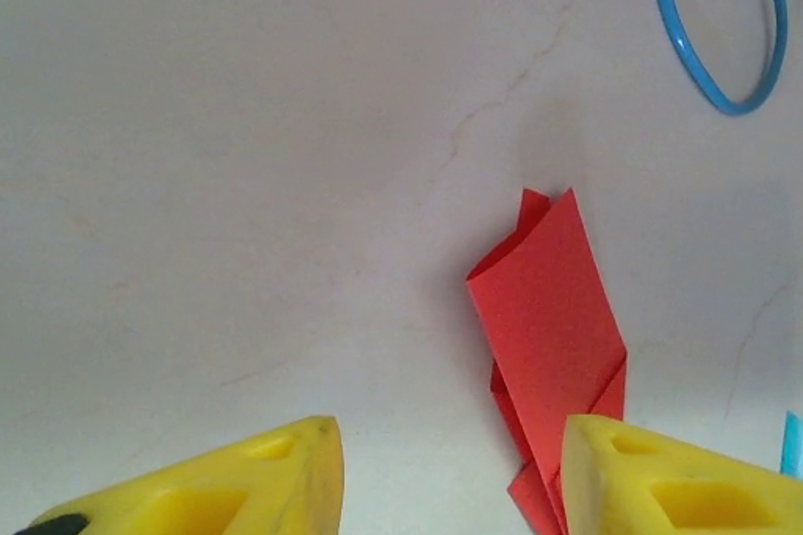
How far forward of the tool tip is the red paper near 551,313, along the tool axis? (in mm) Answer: About 177 millimeters
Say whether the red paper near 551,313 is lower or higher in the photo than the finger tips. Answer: Higher
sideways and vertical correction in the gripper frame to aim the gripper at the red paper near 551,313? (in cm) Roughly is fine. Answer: 5 centimeters right; 10 centimeters down
